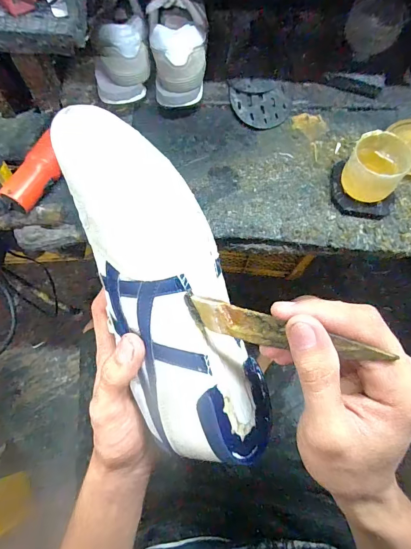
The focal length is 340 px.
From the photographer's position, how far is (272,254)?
18.34 inches

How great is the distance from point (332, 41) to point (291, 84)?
7.4 cm

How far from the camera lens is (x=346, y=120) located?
51.5 centimetres

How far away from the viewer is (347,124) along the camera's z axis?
1.684 feet

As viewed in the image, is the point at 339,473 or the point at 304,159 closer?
the point at 339,473

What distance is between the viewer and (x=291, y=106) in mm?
520

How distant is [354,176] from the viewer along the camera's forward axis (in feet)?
1.374

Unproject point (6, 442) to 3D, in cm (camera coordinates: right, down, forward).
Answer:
(-54.7, 46.1, 93.7)

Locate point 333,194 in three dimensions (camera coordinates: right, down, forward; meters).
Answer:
(0.176, -0.109, 0.466)

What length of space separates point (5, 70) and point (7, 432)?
2.967 ft

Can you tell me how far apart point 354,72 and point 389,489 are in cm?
54.4

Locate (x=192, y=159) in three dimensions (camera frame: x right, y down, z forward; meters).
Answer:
(-0.020, -0.167, 0.495)

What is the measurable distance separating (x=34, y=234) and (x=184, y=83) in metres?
0.288

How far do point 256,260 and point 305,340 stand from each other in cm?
29.1

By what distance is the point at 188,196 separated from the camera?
0.915 ft

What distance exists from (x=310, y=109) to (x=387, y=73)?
121 millimetres

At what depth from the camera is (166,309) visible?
231 mm

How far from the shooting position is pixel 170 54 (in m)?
0.443

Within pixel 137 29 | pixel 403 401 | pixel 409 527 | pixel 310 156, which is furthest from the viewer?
pixel 310 156

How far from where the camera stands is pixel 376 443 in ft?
0.594

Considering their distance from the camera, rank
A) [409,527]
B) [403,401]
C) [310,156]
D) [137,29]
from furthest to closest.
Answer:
[310,156]
[137,29]
[409,527]
[403,401]

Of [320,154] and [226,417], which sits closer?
[226,417]

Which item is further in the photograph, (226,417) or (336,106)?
(336,106)
